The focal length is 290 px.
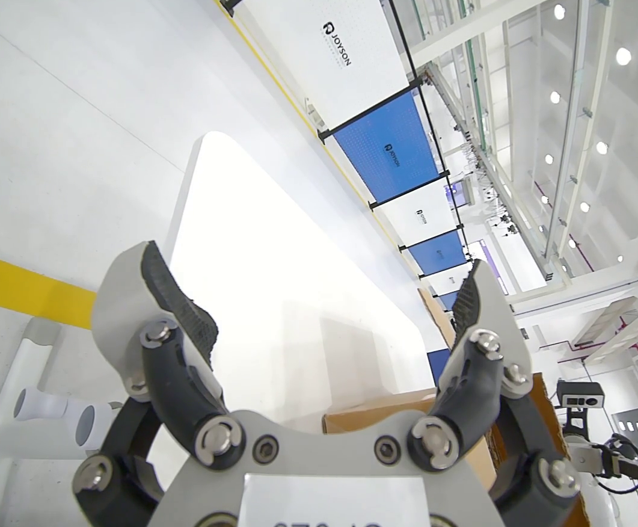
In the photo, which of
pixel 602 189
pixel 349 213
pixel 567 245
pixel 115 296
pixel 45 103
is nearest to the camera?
pixel 115 296

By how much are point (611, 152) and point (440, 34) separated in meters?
3.947

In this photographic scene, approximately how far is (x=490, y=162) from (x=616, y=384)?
616.9 cm

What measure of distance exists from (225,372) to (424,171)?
3.794 meters

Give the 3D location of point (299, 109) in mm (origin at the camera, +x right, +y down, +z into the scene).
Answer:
(-190, -1507, 2745)

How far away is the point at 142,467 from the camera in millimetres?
74

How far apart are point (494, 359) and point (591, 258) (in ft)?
27.488

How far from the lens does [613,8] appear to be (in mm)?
2668

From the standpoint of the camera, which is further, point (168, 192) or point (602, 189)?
point (602, 189)

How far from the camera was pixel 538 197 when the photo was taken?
6.124 metres

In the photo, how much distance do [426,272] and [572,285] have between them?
3161mm

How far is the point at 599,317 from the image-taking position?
21.079 ft

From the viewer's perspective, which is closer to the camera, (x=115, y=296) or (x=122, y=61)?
(x=115, y=296)

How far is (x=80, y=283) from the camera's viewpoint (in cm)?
73.7

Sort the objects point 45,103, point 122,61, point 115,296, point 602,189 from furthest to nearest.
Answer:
point 602,189
point 122,61
point 45,103
point 115,296

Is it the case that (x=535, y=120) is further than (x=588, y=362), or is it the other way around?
(x=588, y=362)

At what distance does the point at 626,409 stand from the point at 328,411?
31.998 feet

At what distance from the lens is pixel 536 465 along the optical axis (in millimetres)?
64

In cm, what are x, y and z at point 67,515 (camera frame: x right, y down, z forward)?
(-51.2, 51.2, 54.8)

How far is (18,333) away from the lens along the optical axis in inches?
23.37

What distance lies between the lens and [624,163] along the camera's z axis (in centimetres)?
409.6

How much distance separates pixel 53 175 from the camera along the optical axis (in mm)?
752

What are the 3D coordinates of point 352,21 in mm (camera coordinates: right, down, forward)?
(259, -1917, 2124)
